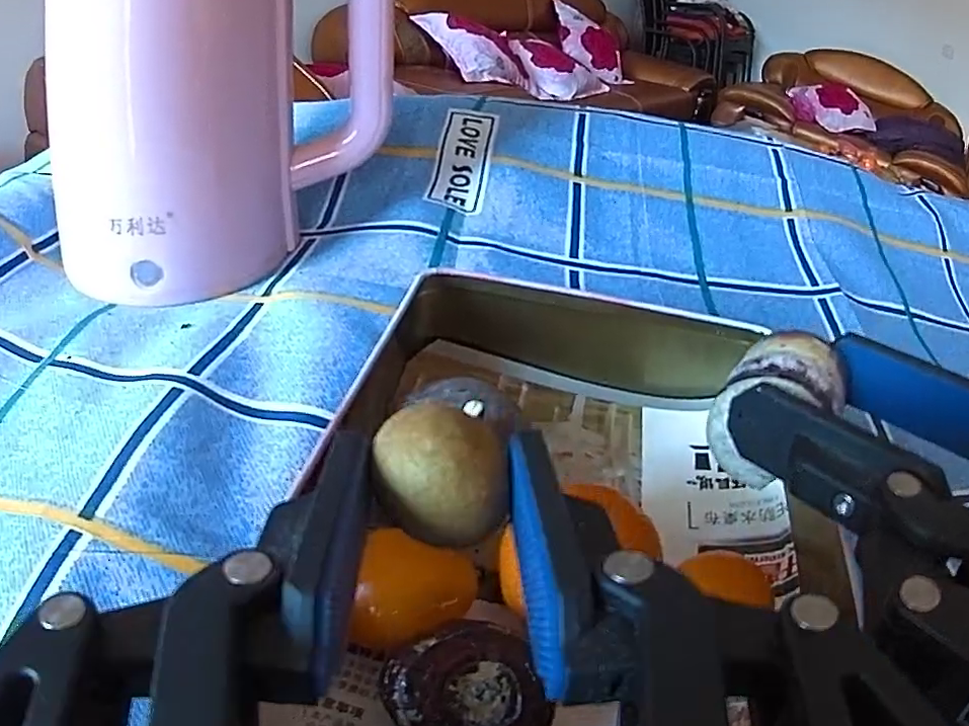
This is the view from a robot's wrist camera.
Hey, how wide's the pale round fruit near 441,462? 2.4 centimetres.
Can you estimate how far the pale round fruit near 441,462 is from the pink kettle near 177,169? 22.2 centimetres.
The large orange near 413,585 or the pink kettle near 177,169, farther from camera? The pink kettle.
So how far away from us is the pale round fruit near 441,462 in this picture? 10.9 centimetres.
